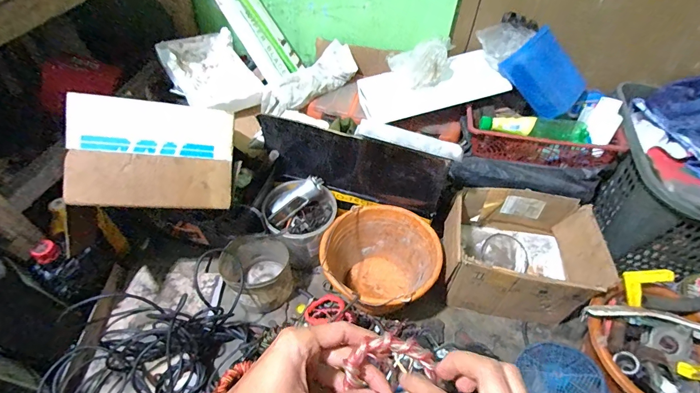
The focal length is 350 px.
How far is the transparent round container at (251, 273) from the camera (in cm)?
82.4
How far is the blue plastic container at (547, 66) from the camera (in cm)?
80.4
